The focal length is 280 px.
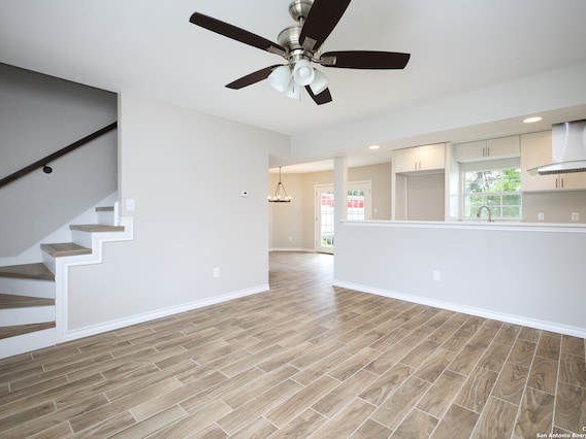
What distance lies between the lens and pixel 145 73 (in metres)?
2.62

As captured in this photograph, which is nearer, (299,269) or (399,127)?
(399,127)

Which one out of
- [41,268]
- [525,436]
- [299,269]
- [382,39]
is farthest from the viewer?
[299,269]

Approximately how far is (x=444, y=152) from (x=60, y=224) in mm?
5573

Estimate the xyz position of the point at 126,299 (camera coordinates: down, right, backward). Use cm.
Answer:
(85, -177, -301)

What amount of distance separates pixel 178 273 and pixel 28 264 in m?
1.63

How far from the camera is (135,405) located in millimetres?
1741

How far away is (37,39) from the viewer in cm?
211

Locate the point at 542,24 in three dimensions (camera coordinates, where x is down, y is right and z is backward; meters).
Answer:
(-1.34, 1.71, -1.91)

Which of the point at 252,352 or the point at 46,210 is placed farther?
the point at 46,210

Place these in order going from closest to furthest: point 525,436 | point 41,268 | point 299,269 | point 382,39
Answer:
point 525,436 → point 382,39 → point 41,268 → point 299,269

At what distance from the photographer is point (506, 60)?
238 centimetres

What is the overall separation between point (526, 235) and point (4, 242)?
5626 millimetres

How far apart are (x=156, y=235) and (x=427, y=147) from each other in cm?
441

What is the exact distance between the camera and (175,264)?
3.41 metres

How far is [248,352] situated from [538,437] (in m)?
1.91

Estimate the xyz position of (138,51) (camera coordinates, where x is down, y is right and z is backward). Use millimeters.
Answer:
(-1349, -1233, -2265)

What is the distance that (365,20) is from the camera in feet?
6.13

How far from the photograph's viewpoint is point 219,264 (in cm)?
382

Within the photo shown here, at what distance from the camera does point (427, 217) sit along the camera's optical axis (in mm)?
5442

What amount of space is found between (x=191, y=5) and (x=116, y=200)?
299cm

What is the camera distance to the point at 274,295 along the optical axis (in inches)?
162

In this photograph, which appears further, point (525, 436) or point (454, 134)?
point (454, 134)
